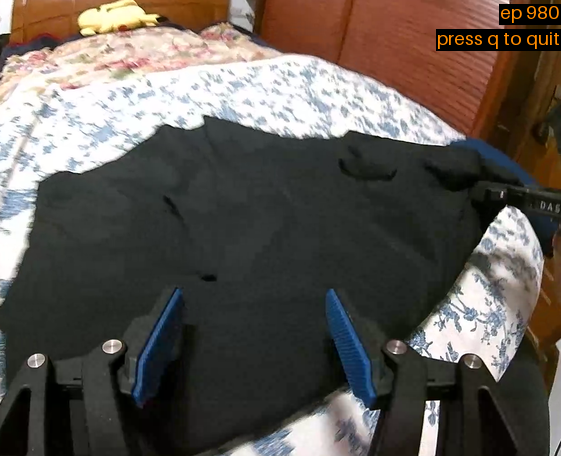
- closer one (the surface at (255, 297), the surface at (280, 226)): the surface at (255, 297)
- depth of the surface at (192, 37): 1047 mm
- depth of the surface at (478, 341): 183 mm
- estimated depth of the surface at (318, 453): 112 mm
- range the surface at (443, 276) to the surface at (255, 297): 158 mm
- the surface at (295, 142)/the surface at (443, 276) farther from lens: the surface at (295, 142)
